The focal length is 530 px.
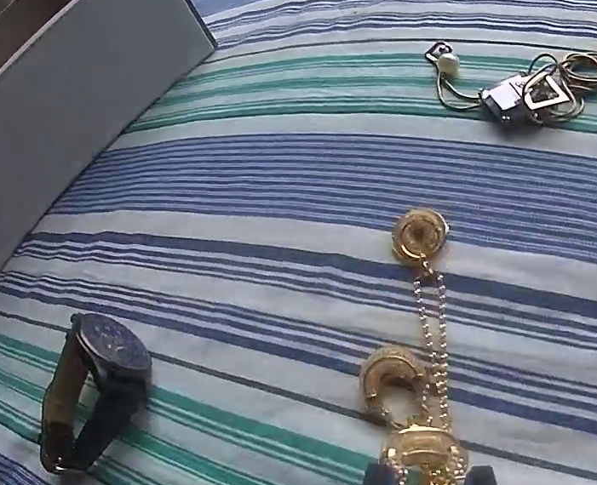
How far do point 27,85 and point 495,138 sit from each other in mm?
281

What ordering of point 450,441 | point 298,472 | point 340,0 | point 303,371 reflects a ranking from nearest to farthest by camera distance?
point 450,441 < point 298,472 < point 303,371 < point 340,0

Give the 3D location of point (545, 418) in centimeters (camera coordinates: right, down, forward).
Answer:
(7.6, 5.4, 14.4)

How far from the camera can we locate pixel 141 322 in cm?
24.5

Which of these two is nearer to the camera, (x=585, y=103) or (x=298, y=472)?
(x=298, y=472)

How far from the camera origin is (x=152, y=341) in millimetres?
234

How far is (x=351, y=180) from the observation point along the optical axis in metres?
0.23

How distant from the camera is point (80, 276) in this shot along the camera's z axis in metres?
0.29

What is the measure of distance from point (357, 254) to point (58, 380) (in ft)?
0.47

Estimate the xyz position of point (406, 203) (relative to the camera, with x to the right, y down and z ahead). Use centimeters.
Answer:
(4.4, -1.6, 21.5)

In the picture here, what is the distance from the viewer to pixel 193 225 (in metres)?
0.27

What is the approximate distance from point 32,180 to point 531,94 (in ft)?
1.02

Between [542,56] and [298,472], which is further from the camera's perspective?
[542,56]

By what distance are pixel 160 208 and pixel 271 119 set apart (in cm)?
7.6

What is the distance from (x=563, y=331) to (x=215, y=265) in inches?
6.03

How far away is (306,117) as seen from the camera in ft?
0.90

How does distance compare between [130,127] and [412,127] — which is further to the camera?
[130,127]

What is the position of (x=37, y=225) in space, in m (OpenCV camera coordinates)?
(-0.190, -0.020, 0.347)

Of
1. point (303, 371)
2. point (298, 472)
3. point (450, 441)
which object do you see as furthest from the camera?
point (303, 371)

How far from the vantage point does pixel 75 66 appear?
312mm

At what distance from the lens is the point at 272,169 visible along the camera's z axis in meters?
0.26

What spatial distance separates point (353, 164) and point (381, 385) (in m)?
0.11

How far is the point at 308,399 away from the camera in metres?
0.18
